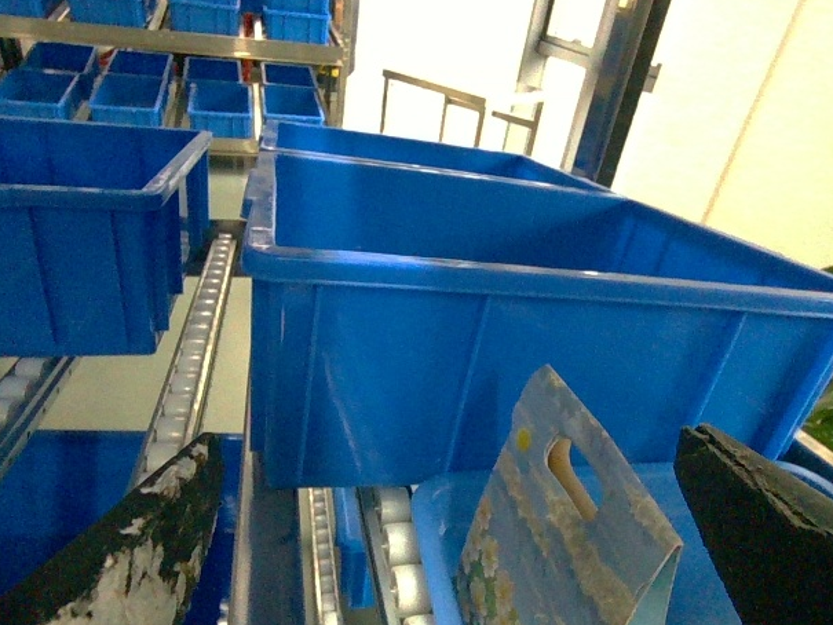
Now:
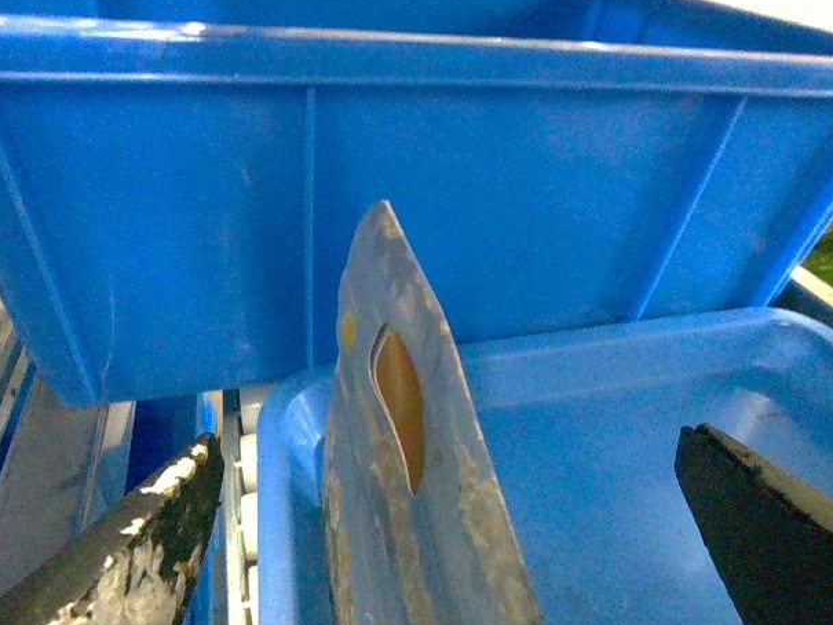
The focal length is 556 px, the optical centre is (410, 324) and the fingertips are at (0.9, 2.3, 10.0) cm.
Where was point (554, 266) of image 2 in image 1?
[615, 418]
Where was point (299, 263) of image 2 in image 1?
[456, 402]
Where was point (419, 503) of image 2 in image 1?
[596, 522]
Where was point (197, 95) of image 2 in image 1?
[426, 296]
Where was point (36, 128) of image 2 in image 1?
[341, 310]
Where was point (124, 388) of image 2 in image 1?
[321, 477]
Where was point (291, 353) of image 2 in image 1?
[434, 462]
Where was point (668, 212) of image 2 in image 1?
[697, 384]
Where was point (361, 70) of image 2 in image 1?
[521, 289]
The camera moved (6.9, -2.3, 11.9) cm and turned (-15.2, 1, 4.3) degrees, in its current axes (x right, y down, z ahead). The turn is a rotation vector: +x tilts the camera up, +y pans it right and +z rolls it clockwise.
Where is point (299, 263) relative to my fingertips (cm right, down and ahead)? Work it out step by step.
In image 1: (456, 402)
Lens distortion: small
With the camera's turn undone = (456, 402) rotated by (15.2, -1, -4.3) degrees = (446, 250)
Parallax in x = 446 - 299 = 147 px
Pixels from centre = 446 - 410 = 36 px
Depth = (focal length · move right - pixels from centre · move ahead) / parallax = (556 · 6.9 - 36 · 11.9) / 147 = (3836.4 - 428.4) / 147 = 3408 / 147 = 23.2 cm
Right of the camera = (x - centre x) · depth / focal length = (299 - 410) · 23.2 / 556 = -4.6 cm
Down from the camera = (y - centre y) · depth / focal length = (263 - 324) · 23.2 / 556 = -2.5 cm
Offset = (right, down, depth) - fingertips = (-4.6, -2.5, 23.2) - (0.9, 2.3, 10.0) = (-5.5, -4.8, 13.2) cm
Between the fingers? no
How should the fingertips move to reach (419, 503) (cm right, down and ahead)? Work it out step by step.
In image 1: (596, 522)
Lens distortion: small
With the camera's turn undone = (596, 522) rotated by (15.2, -1, -4.3) degrees = (584, 353)
Parallax in x = 584 - 419 = 165 px
Pixels from centre = 584 - 410 = 174 px
Depth = (focal length · move right - pixels from centre · move ahead) / parallax = (556 · 6.9 - 174 · 11.9) / 165 = (3836.4 - 2070.6) / 165 = 1765.8 / 165 = 10.7 cm
Right of the camera = (x - centre x) · depth / focal length = (419 - 410) · 10.7 / 556 = 0.2 cm
Down from the camera = (y - centre y) · depth / focal length = (503 - 324) · 10.7 / 556 = 3.4 cm
Offset = (right, down, depth) - fingertips = (0.2, 3.4, 10.7) - (0.9, 2.3, 10.0) = (-0.7, 1.1, 0.7) cm
Between the fingers? maybe
